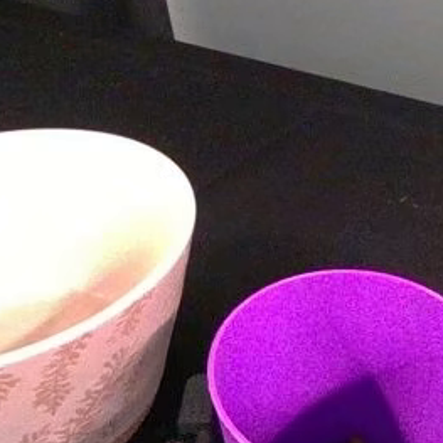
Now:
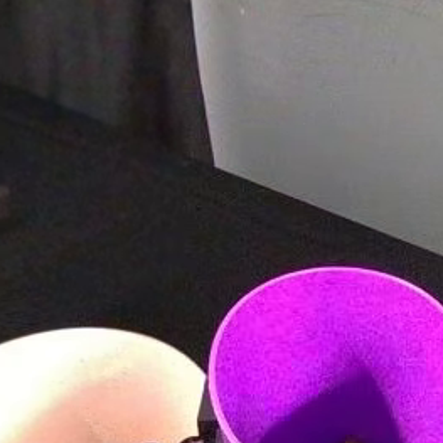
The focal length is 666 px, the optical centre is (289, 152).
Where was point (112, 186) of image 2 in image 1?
[65, 60]
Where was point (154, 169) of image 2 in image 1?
[111, 44]
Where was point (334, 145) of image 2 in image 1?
[304, 38]
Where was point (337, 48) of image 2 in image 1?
out of view
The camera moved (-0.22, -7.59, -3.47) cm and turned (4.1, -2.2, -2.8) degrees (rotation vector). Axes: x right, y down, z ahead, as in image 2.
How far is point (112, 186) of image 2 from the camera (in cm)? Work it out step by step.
Match in image 1: (65, 60)
Lens distortion: small
Corrected for the turn = (65, 60) rotated by (-4.1, 2.2, 2.8) degrees = (98, 99)
Shift in y = 99 - 186 = -87 px
Pixels from centre = 99 - 152 = -53 px
Depth = (focal length * move down - pixels from centre * move ahead) / shift = (666 * (-7.59) - (-53) * (-3.47)) / (-87) = (-5054.94 - 183.91) / (-87) = -5238.85 / (-87) = 60.2 cm
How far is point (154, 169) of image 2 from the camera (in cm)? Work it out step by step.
Match in image 1: (111, 44)
Lens distortion: small
Corrected for the turn = (111, 44) rotated by (-4.1, 2.2, 2.8) degrees = (144, 85)
Shift in y = 85 - 169 = -84 px
Pixels from centre = 85 - 152 = -67 px
Depth = (focal length * move down - pixels from centre * move ahead) / shift = (666 * (-7.59) - (-67) * (-3.47)) / (-84) = (-5054.94 - 232.49) / (-84) = -5287.43 / (-84) = 62.9 cm
